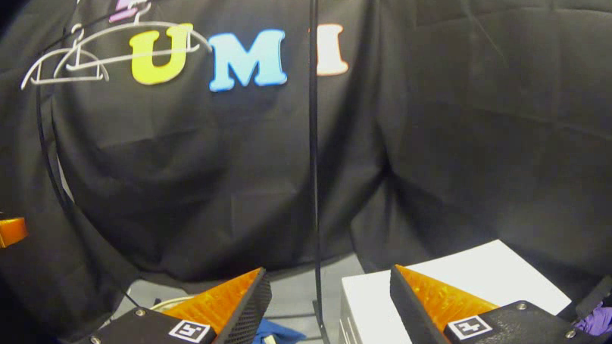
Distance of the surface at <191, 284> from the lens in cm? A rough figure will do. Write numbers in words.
one hundred twelve centimetres
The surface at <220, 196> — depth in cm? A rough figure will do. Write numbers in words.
one hundred two centimetres
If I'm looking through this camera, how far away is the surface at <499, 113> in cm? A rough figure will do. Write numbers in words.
forty-eight centimetres
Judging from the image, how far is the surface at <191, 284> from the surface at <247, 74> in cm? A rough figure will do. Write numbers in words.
one hundred twenty-six centimetres
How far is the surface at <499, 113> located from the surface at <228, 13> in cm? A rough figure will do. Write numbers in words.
one hundred thirteen centimetres
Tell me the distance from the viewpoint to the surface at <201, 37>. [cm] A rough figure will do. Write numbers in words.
eighty-two centimetres
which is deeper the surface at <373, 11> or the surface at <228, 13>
the surface at <373, 11>
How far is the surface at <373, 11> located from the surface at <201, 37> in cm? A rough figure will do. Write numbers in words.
eighty-five centimetres
